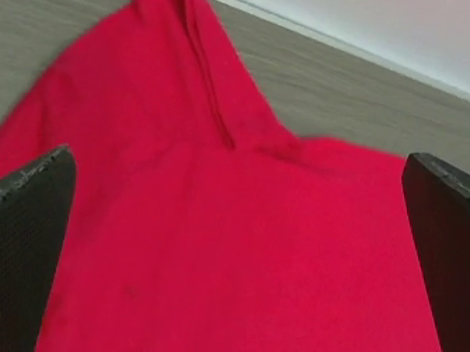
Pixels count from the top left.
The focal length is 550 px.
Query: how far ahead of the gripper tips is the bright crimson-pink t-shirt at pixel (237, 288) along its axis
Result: 6.3 cm.
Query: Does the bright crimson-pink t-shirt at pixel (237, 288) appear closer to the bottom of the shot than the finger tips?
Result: Yes.
